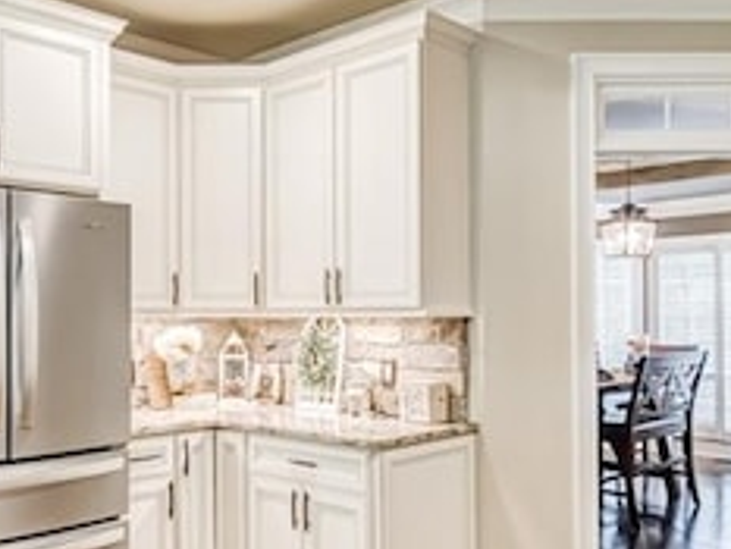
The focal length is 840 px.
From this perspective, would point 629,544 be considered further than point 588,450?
Yes

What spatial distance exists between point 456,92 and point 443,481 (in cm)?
160

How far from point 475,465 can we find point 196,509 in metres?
1.20

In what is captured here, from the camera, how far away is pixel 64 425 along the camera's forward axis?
9.36 feet

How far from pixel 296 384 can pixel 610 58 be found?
6.63 feet

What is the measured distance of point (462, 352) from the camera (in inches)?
141

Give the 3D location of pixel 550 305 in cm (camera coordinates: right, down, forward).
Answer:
(76, 14, 353)

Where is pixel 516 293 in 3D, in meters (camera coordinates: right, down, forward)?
(0.62, 0.09, 3.54)

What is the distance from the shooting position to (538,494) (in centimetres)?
347

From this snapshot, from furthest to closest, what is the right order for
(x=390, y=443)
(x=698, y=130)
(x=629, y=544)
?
(x=629, y=544) > (x=698, y=130) > (x=390, y=443)

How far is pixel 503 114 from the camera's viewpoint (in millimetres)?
3584

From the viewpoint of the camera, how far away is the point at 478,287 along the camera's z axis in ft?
11.6

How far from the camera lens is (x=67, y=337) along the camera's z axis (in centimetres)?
287

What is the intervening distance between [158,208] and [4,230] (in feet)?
3.71

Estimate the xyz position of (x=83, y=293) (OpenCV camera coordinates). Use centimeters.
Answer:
(-101, 7, 293)

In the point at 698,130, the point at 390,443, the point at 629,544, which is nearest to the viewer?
the point at 390,443

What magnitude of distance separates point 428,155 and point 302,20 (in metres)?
1.09

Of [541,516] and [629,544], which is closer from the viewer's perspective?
[541,516]

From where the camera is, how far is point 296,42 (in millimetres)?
4325

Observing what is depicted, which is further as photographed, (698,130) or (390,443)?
(698,130)

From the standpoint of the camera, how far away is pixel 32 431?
2.76m

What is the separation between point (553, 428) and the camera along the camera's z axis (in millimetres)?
3498

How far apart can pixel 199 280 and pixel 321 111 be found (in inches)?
37.9
